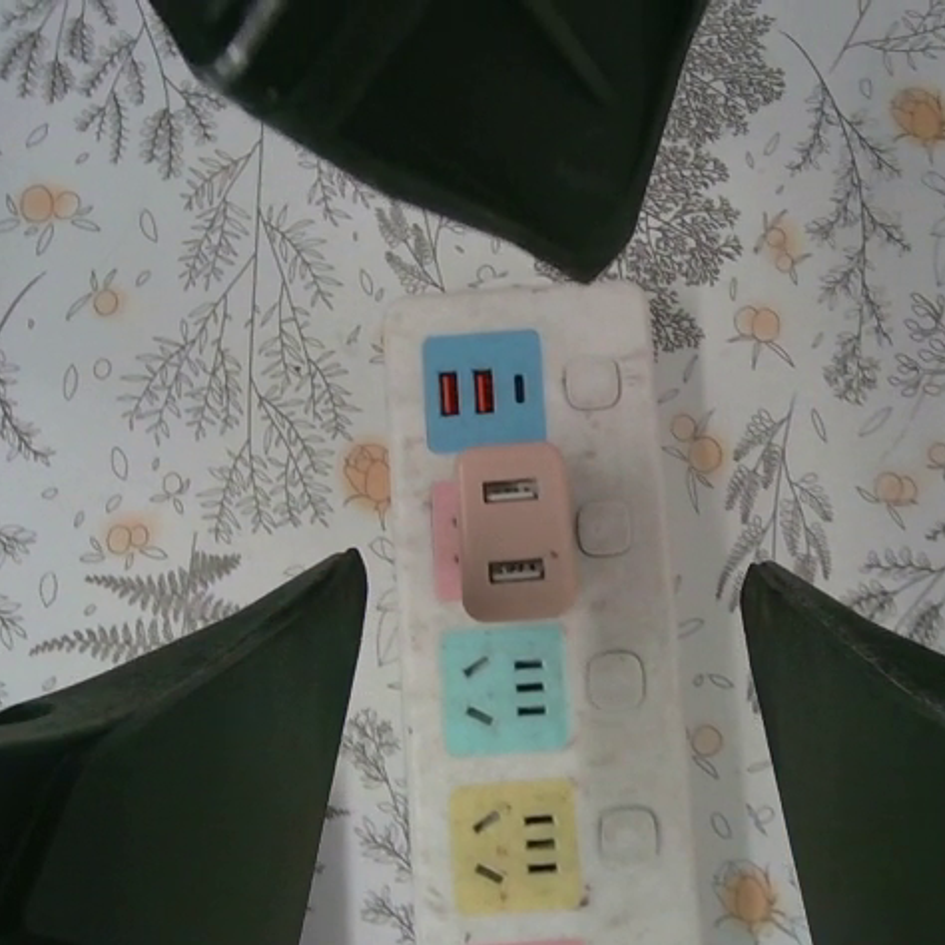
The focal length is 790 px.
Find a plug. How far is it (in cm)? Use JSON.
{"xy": [515, 493], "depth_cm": 17.7}
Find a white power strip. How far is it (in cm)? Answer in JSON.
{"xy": [543, 702], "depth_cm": 21.6}
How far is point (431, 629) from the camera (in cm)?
21.8
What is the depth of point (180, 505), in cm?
25.2
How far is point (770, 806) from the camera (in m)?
0.242
